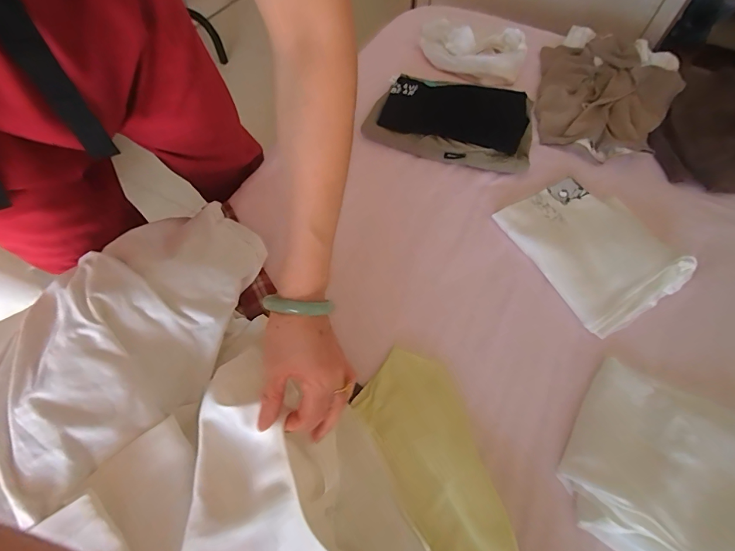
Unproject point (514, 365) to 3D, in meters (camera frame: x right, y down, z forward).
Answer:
(0.192, 0.117, 0.483)

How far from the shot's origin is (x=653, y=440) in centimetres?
43.2

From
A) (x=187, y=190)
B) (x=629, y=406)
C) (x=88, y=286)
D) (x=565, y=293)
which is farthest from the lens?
(x=187, y=190)

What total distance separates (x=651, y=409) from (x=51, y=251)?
789 mm

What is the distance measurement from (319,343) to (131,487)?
228mm

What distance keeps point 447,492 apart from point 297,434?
0.564ft

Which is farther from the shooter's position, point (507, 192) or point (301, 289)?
point (507, 192)

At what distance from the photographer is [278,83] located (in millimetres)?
302

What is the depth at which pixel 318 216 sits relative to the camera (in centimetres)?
32.0

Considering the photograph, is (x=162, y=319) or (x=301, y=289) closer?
(x=301, y=289)

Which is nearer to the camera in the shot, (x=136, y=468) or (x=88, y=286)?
(x=136, y=468)

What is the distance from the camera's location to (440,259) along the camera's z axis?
0.578 m

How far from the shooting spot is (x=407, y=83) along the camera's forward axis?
69.9cm

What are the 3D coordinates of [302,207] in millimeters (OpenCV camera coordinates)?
(-55, -58, 316)

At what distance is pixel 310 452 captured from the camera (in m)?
0.380

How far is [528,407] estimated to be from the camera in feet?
1.500

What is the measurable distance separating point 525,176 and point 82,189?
0.671 metres

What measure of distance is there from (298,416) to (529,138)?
23.99 inches

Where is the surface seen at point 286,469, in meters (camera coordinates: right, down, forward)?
(-0.073, 0.176, 0.335)

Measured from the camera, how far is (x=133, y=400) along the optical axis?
1.217ft

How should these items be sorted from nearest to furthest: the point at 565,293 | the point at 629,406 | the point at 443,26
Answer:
1. the point at 629,406
2. the point at 565,293
3. the point at 443,26

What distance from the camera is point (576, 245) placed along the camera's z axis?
56.8 cm

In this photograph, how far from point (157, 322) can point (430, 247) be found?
1.274 feet
